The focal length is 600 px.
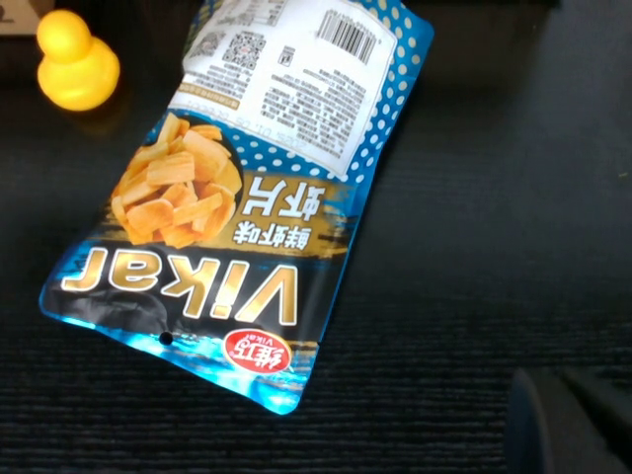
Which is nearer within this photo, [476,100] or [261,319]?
[261,319]

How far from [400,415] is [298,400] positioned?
0.052 meters

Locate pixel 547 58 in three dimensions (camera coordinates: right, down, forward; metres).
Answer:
(0.141, -0.117, 0.367)

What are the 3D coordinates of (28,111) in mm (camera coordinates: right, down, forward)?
(-174, -85, 366)

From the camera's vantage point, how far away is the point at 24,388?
311 mm

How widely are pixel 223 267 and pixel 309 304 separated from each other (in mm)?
48

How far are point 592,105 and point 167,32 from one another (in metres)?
0.263

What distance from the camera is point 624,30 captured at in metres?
0.372

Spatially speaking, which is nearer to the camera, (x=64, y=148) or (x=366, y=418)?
(x=366, y=418)

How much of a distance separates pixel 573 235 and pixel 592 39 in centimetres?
13.0

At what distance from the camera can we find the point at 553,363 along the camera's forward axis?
0.311 m

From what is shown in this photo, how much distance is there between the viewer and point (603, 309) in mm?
318

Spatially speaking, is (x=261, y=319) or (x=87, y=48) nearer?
(x=261, y=319)

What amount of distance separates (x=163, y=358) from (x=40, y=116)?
17.0 cm

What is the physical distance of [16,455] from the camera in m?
0.301

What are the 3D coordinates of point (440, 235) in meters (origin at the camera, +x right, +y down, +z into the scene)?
(0.070, -0.008, 0.333)

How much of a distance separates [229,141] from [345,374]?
5.28 inches

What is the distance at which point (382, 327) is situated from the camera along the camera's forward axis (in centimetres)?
31.8

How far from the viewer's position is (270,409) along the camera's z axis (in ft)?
1.000

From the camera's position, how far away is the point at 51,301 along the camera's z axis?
31.0cm

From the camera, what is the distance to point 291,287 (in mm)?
305
